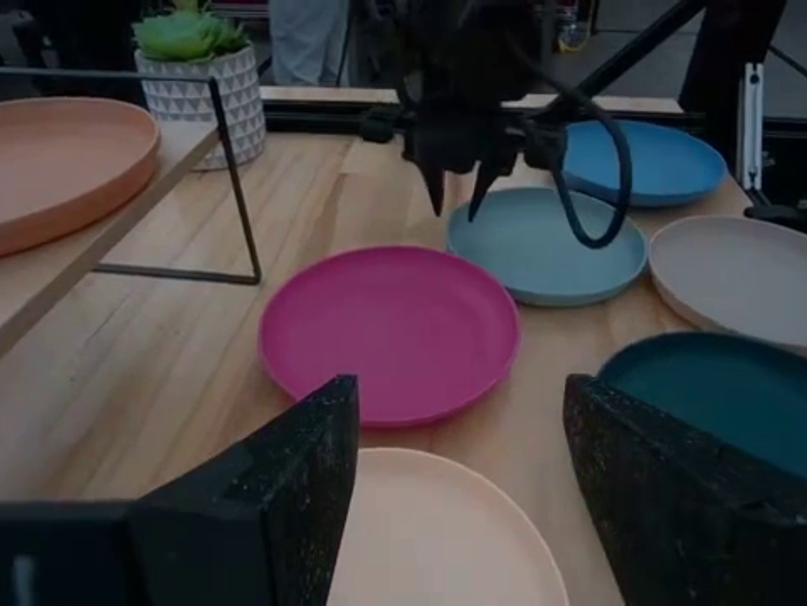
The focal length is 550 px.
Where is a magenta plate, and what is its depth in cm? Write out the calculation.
Pixel: (395, 317)
Edge pixels: (259, 336), (518, 336)
Apparent size = 518 − 259 = 259 px
Actual size ≈ 19.0 cm
Distance = focal length × actual size / apparent size = 550 × 19.0 / 259 = 40.3 cm
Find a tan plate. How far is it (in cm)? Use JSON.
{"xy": [4, 174], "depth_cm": 33.4}
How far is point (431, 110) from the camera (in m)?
0.416
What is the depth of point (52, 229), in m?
0.267
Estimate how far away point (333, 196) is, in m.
0.613
